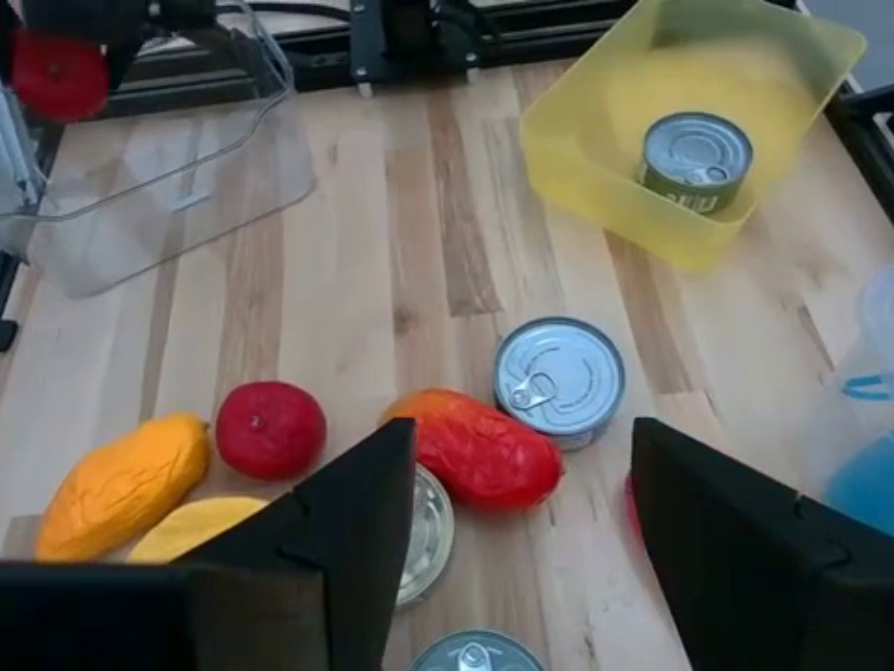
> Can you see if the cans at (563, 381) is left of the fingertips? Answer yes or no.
no
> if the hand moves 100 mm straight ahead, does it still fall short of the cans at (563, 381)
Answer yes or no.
yes
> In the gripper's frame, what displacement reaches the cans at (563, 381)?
right: 52 mm, down: 109 mm, forward: 269 mm
